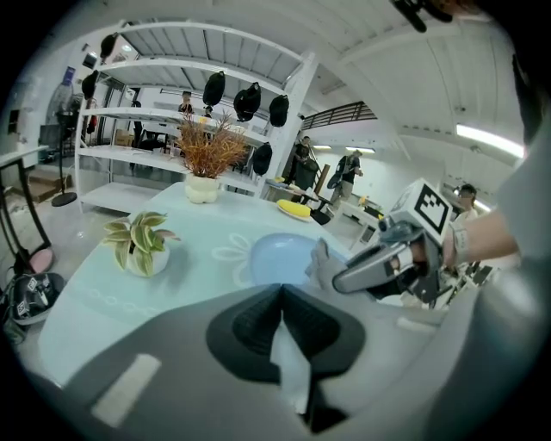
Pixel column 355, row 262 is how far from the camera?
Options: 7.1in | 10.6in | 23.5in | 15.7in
7.1in
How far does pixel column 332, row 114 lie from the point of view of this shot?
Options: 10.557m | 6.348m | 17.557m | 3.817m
3.817m
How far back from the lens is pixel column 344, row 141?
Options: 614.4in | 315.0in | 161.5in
161.5in
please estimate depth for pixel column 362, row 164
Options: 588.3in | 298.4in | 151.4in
151.4in
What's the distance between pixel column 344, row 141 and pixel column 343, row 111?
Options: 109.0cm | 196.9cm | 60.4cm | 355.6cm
109.0cm
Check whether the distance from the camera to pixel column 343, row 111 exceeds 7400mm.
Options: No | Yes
No
